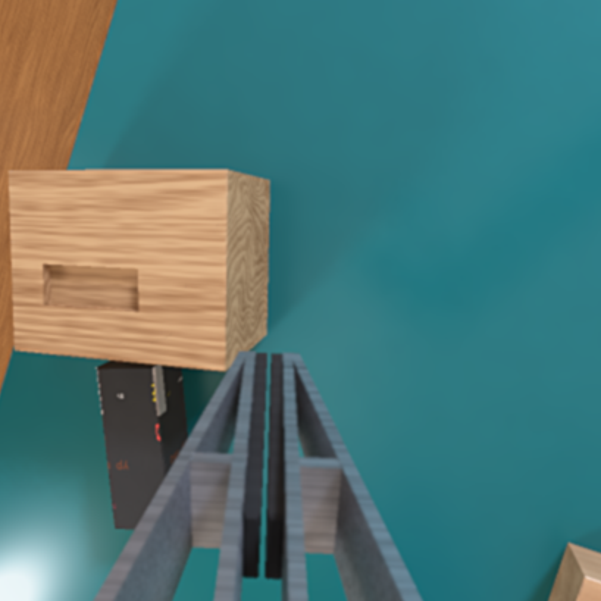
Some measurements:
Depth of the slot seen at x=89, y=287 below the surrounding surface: 5 millimetres
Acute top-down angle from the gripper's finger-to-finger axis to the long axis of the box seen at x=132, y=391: 83°
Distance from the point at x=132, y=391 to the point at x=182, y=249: 85 millimetres
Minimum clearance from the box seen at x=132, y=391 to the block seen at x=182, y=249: 12 millimetres
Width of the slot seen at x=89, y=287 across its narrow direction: 16 millimetres
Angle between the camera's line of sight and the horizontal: 76°
